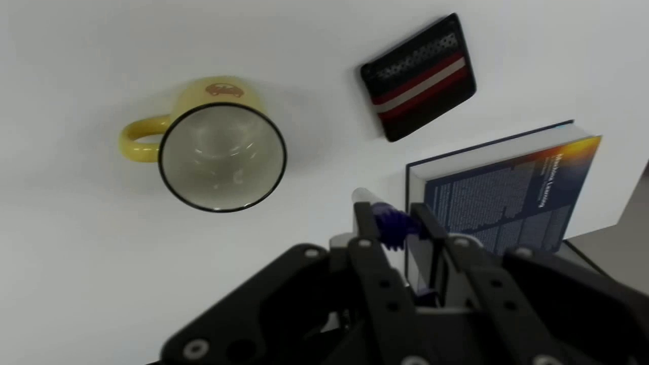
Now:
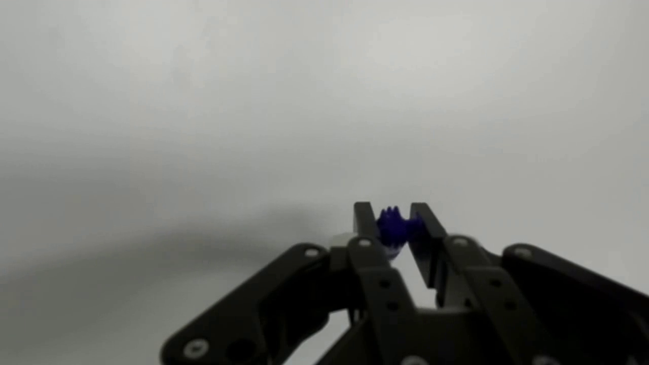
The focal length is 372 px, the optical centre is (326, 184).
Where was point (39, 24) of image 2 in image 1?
out of view
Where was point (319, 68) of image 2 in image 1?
out of view
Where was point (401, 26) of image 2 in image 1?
out of view
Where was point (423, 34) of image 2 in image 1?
out of view
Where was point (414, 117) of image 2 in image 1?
out of view
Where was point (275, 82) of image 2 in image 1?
out of view
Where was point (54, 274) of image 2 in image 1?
out of view
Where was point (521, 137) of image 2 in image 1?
out of view
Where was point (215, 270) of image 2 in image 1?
out of view
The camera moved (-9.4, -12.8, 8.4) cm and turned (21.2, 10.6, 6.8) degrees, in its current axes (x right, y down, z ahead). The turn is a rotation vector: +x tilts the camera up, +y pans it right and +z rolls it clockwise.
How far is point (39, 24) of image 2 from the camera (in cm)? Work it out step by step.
Same point in image 1: out of view, so can't triangulate
Depth by eye ≈ 15.7 cm
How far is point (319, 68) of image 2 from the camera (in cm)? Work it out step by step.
Same point in image 1: out of view, so can't triangulate
Depth by eye ≈ 22.1 cm
